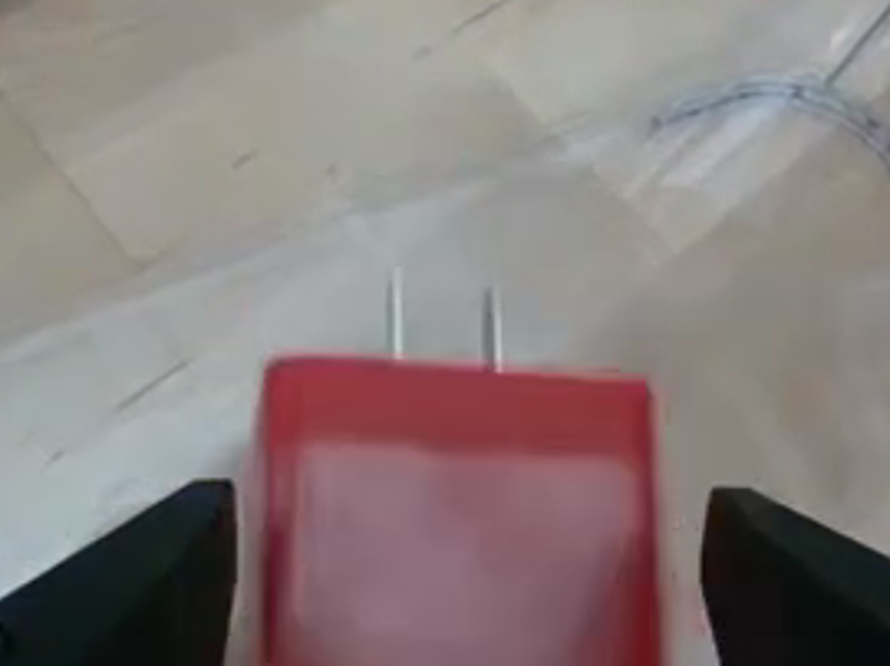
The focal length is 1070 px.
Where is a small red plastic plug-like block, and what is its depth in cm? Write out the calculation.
Position in the image: (463, 628)
Edge pixels: (264, 634), (659, 628)
Apparent size = sqrt((659 - 264)**2 + (634 - 628)**2) = 395 px
True size ~ 4.0 cm
Depth = focal length * true size / apparent size = 1070 * 4.0 / 395 = 10.8 cm
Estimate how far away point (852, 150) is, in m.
0.18
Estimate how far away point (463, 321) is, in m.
0.16
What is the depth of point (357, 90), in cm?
16.8
